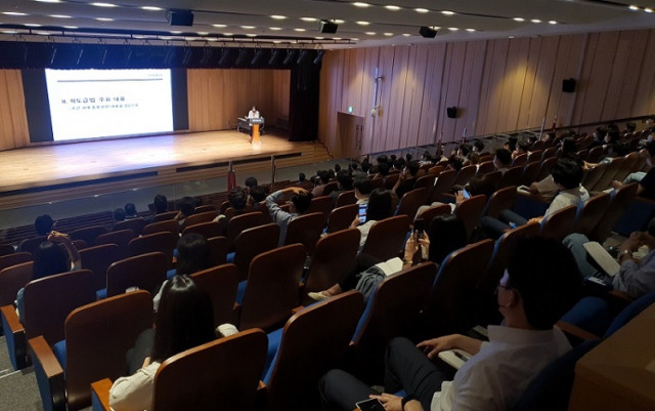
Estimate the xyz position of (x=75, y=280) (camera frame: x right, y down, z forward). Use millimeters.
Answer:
(-1592, 472, 2947)

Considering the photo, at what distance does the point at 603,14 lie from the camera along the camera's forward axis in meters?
7.69

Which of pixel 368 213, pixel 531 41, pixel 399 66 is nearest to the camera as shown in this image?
pixel 368 213

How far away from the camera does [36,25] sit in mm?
8719

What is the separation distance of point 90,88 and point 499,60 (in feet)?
37.7

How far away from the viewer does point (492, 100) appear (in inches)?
451

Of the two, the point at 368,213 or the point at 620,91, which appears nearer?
the point at 368,213

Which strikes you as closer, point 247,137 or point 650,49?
point 650,49

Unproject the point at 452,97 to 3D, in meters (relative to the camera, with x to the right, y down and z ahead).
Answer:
(3.35, -2.87, 12.46)

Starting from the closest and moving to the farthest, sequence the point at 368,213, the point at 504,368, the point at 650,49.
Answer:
the point at 504,368 → the point at 368,213 → the point at 650,49

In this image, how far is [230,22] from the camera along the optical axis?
8070 millimetres

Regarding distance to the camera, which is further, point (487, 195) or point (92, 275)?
point (487, 195)

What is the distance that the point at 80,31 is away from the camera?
10.4m

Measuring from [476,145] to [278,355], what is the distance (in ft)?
26.0

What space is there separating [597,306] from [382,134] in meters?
12.6

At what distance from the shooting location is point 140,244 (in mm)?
4121

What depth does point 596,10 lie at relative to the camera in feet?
23.3

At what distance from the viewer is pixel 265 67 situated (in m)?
13.8

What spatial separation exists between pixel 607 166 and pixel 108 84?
13.6 metres

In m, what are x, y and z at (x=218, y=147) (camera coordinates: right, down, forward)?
(-3.55, -1.90, 15.20)

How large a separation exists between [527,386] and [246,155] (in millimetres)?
13265

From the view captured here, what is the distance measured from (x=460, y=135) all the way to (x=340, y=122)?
17.2 ft

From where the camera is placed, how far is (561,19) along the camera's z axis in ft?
26.8
